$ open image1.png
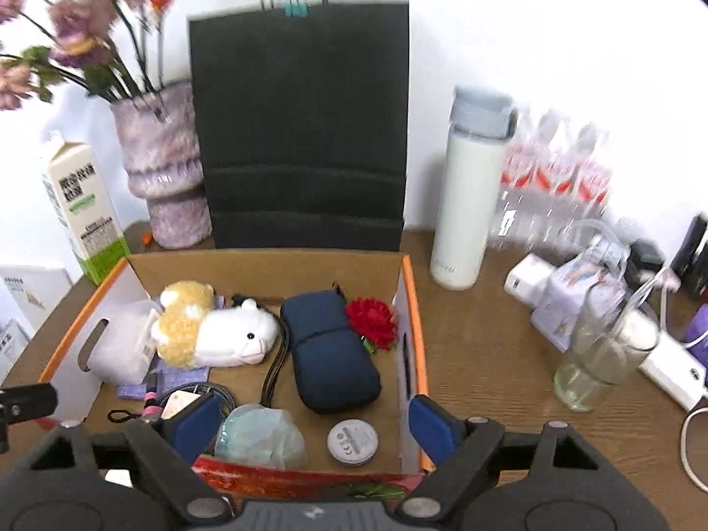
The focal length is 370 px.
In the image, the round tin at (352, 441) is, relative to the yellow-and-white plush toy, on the right.
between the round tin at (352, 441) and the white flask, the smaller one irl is the round tin.
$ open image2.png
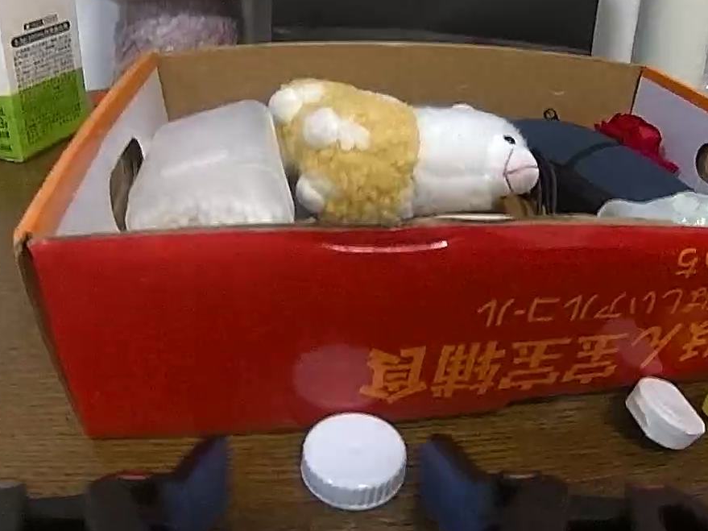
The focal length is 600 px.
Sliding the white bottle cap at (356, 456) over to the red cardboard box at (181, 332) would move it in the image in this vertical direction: up.
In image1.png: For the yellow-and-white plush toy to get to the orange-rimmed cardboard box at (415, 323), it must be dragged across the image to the right.
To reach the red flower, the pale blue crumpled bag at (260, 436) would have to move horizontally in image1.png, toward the right.
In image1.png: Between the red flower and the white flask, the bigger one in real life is the white flask.
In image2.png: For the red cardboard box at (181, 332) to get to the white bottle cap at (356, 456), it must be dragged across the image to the right.
